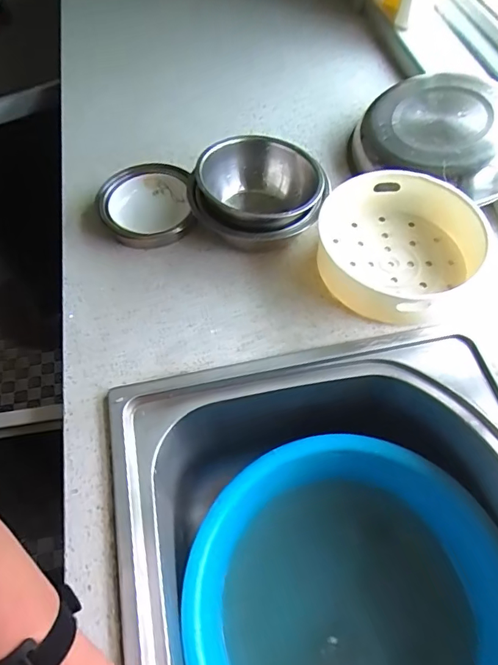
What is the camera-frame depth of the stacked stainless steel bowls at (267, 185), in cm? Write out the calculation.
Edge pixels: (187, 190), (329, 190)
Actual size across the line of sight: about 18.1 cm
Size in the image = 329 - 187 = 142 px
Focal length: about 470 px
Distance from the camera = focal length * actual size / size in the image = 470 * 18.1 / 142 = 59.9 cm
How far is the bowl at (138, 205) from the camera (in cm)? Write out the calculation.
Edge pixels: (95, 204), (190, 204)
Actual size across the line of sight: about 12.6 cm
Size in the image = 190 - 95 = 95 px
Distance from the camera = focal length * actual size / size in the image = 470 * 12.6 / 95 = 62.3 cm
